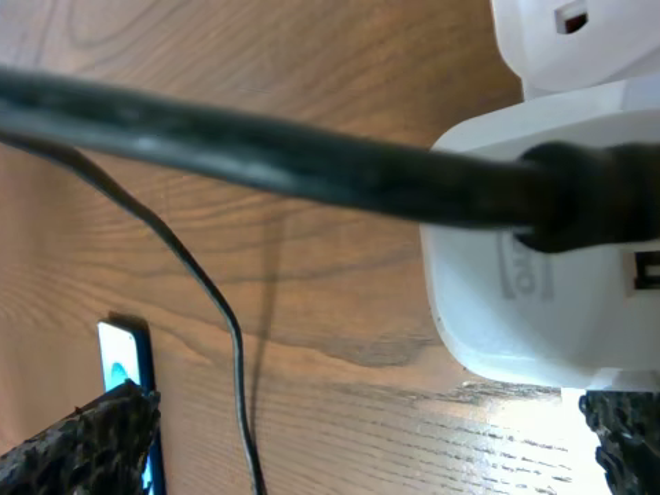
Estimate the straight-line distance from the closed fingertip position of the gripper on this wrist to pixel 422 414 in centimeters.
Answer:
7.7

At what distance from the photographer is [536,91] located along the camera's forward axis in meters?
0.094

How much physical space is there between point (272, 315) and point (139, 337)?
0.143m

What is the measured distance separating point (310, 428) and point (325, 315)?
0.184ft

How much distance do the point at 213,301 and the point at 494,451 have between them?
16.4 centimetres

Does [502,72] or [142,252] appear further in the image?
[142,252]

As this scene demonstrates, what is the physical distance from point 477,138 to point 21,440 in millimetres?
760

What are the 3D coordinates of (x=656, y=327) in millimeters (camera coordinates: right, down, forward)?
(45, 11, 58)

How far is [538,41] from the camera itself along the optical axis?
9.1 cm

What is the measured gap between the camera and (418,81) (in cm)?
14.9

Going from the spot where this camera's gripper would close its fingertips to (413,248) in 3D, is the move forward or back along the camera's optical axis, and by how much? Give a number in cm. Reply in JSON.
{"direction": "forward", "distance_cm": 6.2}

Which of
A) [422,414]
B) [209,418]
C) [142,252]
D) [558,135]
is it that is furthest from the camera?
[142,252]

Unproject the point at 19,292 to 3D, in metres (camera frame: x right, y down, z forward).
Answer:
(-0.371, 0.054, 0.553)

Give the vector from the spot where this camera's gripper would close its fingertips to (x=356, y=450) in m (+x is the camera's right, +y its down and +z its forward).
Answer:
(0.006, 0.050, 0.091)

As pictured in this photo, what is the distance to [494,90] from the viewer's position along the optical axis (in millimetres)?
131

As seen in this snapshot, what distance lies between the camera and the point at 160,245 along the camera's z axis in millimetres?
289

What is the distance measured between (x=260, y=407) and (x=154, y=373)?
0.392 ft

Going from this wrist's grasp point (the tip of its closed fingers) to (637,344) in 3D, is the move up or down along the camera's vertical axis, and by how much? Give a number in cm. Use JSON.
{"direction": "up", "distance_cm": 2.1}

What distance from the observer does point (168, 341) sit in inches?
11.62

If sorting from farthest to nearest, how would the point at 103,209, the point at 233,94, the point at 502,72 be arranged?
the point at 103,209 > the point at 233,94 > the point at 502,72

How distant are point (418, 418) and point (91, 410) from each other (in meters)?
0.115

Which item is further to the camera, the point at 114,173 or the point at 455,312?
the point at 114,173

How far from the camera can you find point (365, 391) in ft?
0.588

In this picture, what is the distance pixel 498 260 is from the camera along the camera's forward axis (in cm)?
7.3

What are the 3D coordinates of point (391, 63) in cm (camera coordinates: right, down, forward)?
(2.2, -6.5, 15.6)

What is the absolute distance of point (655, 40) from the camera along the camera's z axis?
3.01 inches

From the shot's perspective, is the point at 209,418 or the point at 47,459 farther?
the point at 209,418
